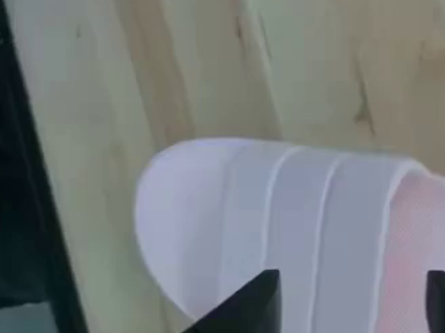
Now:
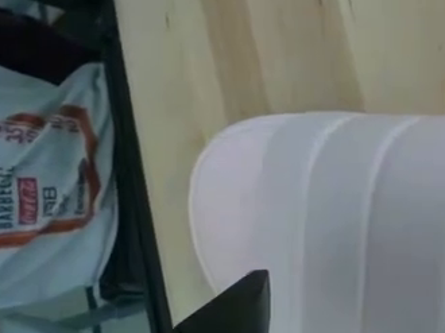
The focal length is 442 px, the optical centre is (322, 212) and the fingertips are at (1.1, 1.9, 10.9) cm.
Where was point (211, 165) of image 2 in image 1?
[158, 177]
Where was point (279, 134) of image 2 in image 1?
[236, 158]
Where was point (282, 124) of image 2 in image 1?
[237, 149]
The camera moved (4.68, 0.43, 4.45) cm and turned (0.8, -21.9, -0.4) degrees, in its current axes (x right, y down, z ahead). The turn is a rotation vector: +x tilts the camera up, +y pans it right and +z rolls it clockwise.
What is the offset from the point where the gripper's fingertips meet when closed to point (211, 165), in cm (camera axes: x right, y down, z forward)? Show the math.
Same point in image 1: (158, 177)
Lens distortion: small
Without the rotation = (158, 177) rotated by (-0.8, 21.9, 0.4) degrees = (334, 185)
Shift in x = 334 - 211 = 123 px
Pixels from centre = 334 - 322 = 12 px
Depth = (focal length × move right - pixels from centre × move ahead) / shift = (442 × 4.68 - 12 × 4.45) / 123 = (2068.56 - 53.4) / 123 = 2015.16 / 123 = 16.4 cm
Right of the camera = (x - centre x) × depth / focal length = (211 - 322) × 16.4 / 442 = -4.1 cm
Down from the camera = (y - centre y) × depth / focal length = (165 - 212) × 16.4 / 442 = -1.7 cm
Offset = (right, down, depth) - fingertips = (-4.1, -1.7, 16.4) - (1.1, 1.9, 10.9) = (-5.2, -3.6, 5.5) cm
Between the fingers? no
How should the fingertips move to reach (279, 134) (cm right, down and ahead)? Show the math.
Same point in image 1: (236, 158)
Lens distortion: small
Without the rotation = (236, 158) rotated by (-0.8, 21.9, 0.4) degrees = (407, 164)
Shift in x = 407 - 279 = 128 px
Pixels from centre = 407 - 322 = 85 px
Depth = (focal length × move right - pixels from centre × move ahead) / shift = (442 × 4.68 - 85 × 4.45) / 128 = (2068.56 - 378.25) / 128 = 1690.31 / 128 = 13.2 cm
Right of the camera = (x - centre x) × depth / focal length = (279 - 322) × 13.2 / 442 = -1.3 cm
Down from the camera = (y - centre y) × depth / focal length = (134 - 212) × 13.2 / 442 = -2.3 cm
Offset = (right, down, depth) - fingertips = (-1.3, -2.3, 13.2) - (1.1, 1.9, 10.9) = (-2.4, -4.2, 2.3) cm
Between the fingers? no
